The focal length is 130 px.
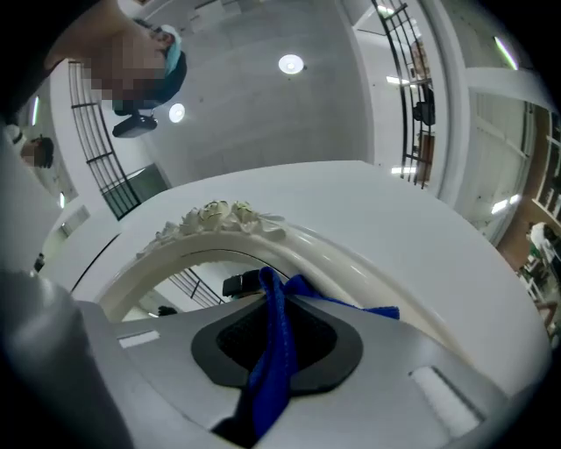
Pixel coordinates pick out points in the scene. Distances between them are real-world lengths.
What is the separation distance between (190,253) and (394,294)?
0.910ft

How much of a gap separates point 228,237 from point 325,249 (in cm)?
13.2

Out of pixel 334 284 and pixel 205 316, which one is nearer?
pixel 205 316

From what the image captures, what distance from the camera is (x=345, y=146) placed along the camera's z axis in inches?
110.93

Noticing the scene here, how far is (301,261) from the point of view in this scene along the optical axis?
112 millimetres

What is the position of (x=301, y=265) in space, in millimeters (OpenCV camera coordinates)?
(18, 32, 111)

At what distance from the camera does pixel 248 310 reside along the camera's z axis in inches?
2.94

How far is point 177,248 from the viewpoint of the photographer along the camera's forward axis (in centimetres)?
20.4

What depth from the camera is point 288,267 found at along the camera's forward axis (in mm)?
124

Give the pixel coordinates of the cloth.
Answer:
(273,352)

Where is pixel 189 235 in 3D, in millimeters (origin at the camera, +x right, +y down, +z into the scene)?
(-154, 13, 202)

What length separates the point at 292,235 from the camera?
0.14 meters

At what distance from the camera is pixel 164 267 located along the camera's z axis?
8.00 inches

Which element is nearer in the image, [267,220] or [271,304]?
[271,304]

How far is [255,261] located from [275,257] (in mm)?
48

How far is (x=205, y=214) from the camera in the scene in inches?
8.11

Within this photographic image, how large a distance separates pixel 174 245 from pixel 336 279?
256 millimetres

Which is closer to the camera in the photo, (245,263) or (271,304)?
(271,304)
